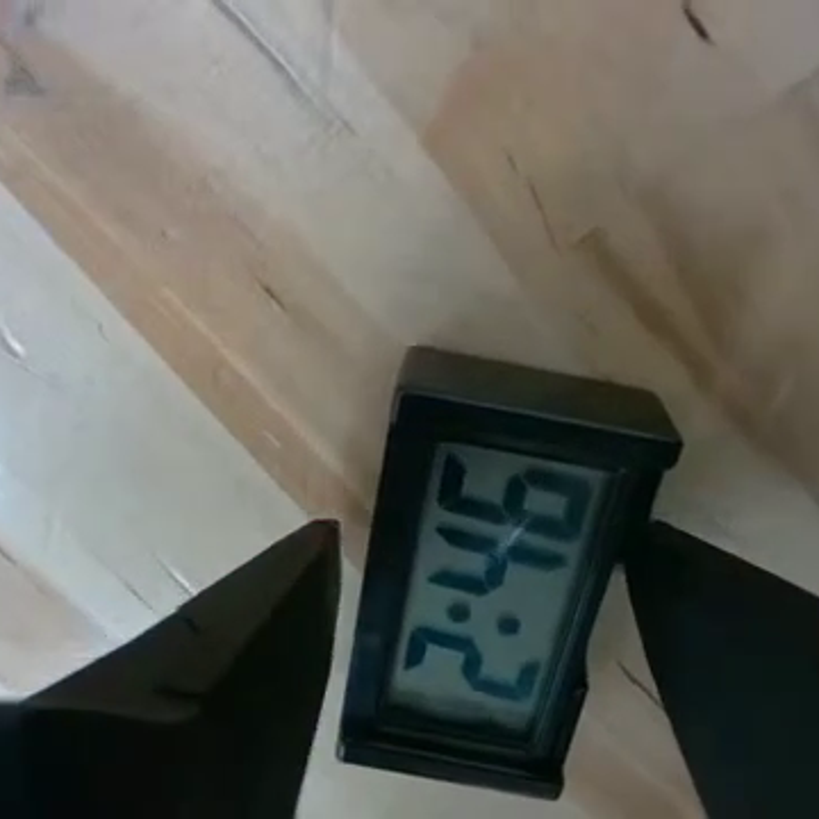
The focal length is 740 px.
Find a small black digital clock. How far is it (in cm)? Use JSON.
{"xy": [513, 578], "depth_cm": 9.5}
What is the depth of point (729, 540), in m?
0.103
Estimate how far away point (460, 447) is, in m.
0.088
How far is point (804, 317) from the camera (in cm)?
9.0
